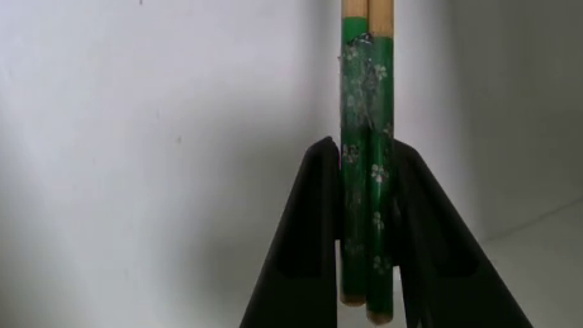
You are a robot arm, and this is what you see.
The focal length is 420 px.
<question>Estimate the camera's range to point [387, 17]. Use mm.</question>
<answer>About 110 mm</answer>
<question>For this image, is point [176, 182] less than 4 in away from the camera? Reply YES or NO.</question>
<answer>NO</answer>
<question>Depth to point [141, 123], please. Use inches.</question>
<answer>About 7 in</answer>
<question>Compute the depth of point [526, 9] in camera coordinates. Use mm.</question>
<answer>About 227 mm</answer>
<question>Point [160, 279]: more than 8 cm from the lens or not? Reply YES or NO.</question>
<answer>YES</answer>
